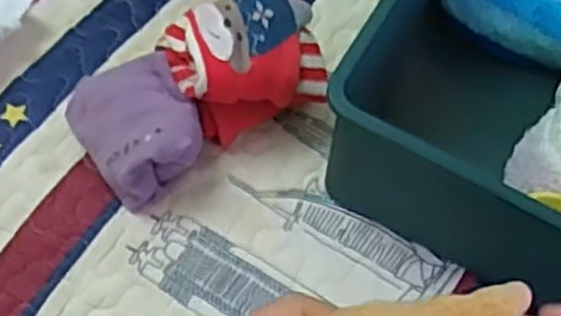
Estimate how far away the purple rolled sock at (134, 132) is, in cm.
47.0
